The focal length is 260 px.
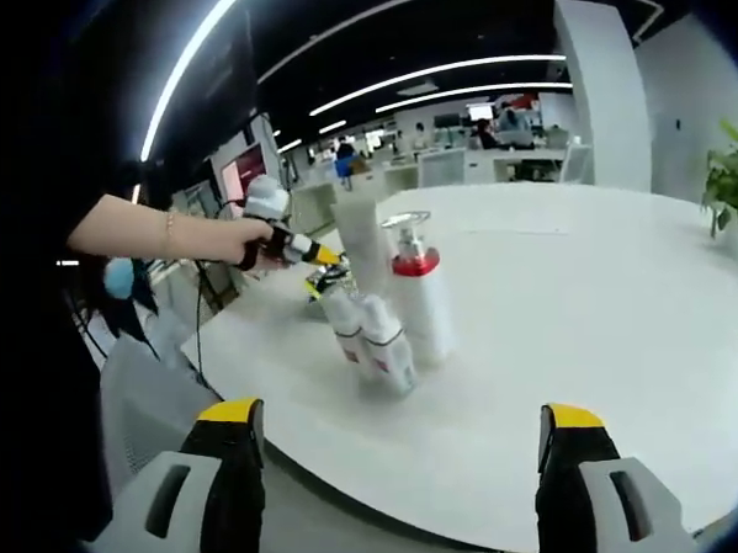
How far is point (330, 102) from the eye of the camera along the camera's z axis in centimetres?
460.4

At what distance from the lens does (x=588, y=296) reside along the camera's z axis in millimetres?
276

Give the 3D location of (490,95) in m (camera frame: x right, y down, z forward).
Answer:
(2.501, -3.964, 4.139)

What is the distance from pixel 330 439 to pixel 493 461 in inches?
6.19

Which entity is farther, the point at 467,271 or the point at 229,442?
the point at 467,271

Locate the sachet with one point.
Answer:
(322, 282)

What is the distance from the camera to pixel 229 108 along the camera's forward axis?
1.772ft

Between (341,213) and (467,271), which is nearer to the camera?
(341,213)

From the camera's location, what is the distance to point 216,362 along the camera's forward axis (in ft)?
1.301

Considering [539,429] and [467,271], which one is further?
[467,271]

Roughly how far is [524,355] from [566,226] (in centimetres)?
44.0

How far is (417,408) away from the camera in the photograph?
9.13 inches

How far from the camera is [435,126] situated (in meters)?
4.983

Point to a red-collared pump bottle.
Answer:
[417,292]

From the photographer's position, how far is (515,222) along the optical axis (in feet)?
1.865

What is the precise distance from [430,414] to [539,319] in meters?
0.187

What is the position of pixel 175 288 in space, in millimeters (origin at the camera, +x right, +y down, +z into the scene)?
(-1349, 69, 1437)

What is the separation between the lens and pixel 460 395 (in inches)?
9.00

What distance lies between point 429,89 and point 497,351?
242.98 inches

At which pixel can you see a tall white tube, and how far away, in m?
(359, 239), 0.247 m
